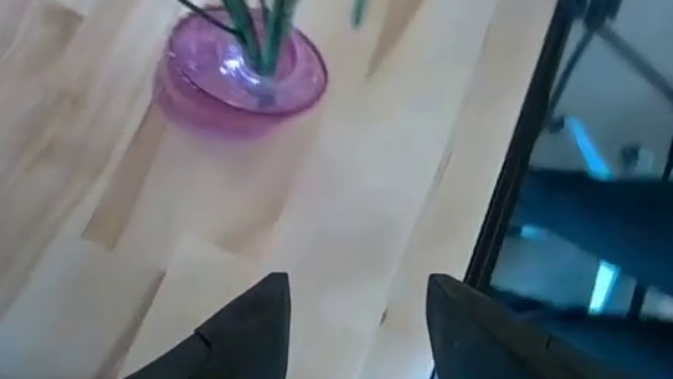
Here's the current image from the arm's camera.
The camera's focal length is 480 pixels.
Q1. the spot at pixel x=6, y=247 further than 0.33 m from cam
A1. Nope.

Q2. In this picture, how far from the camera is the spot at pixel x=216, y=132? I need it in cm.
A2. I'd estimate 25.7 cm.

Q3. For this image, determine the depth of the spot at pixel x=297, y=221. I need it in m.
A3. Roughly 0.276 m from the viewpoint.

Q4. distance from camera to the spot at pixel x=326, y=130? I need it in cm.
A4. I'd say 28.8 cm.

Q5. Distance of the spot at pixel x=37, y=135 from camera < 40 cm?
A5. Yep.

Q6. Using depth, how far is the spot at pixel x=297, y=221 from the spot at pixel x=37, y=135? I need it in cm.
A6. Roughly 13.8 cm in a straight line.

